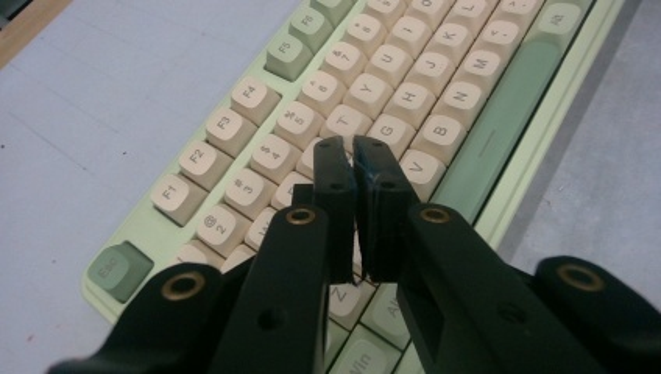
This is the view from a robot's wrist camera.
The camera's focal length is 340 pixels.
Distance from camera to the point at (x=21, y=194): does it exceed 0.44 m? Return a boolean.
false
Give an estimate of the distance between the point at (x=113, y=190) and the point at (x=258, y=194). (in m)
roughly 0.117 m
The point at (x=279, y=155): more than 0.25 m from the lens or not? Return a boolean.
false
Guess how far the point at (x=113, y=190) is from the lens. (in m)
roughly 0.201 m
